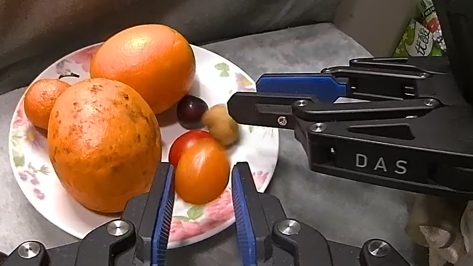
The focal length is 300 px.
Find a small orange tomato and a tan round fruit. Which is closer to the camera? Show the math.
Small orange tomato: pixel (202, 174), depth ≈ 16.0 cm
Tan round fruit: pixel (102, 128), depth ≈ 12.6 cm
Comparison: 12.6 < 16.0
Answer: tan round fruit
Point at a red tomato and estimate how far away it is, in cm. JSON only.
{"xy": [178, 148], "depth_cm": 17.4}
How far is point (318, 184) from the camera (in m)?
0.199
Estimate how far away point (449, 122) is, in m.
0.082
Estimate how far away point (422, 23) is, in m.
0.549
